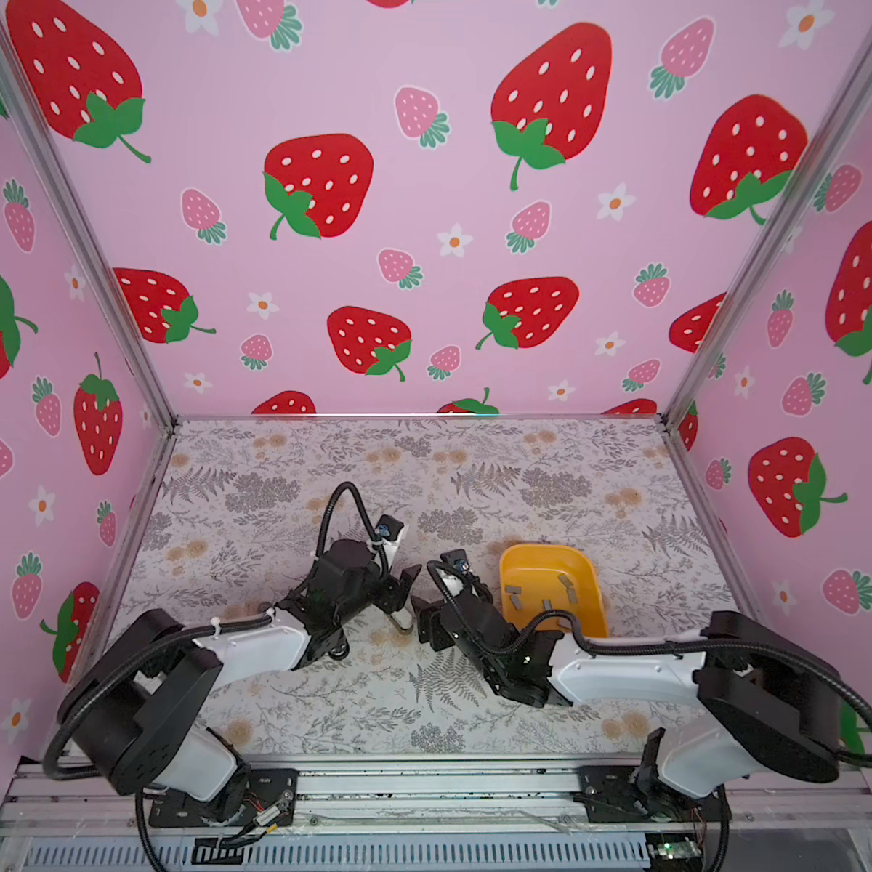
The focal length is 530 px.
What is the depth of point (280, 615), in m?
0.634
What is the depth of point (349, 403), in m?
1.258
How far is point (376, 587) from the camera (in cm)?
78.8
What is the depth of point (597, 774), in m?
0.766
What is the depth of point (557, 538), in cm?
103.9
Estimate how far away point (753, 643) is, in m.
0.474
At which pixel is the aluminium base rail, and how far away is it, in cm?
(512, 815), 74.3 cm
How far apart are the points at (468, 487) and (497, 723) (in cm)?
45.8
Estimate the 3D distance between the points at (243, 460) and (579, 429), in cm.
76.1
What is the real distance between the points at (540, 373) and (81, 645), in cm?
105.8
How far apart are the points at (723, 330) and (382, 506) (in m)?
0.767
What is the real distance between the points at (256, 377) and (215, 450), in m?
0.186
